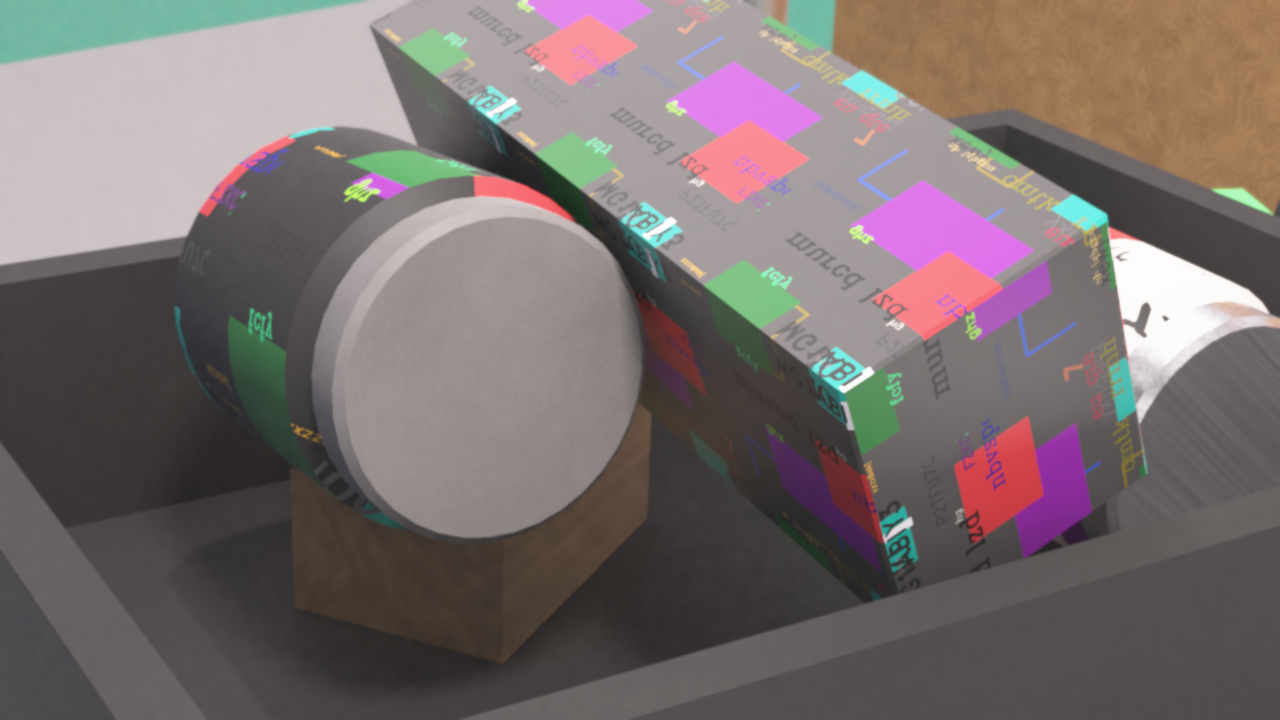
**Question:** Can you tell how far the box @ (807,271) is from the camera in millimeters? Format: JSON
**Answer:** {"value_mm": 431}

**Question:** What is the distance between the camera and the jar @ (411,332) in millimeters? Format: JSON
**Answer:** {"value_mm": 446}

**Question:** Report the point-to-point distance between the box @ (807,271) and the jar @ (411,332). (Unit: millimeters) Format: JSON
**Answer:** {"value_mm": 82}

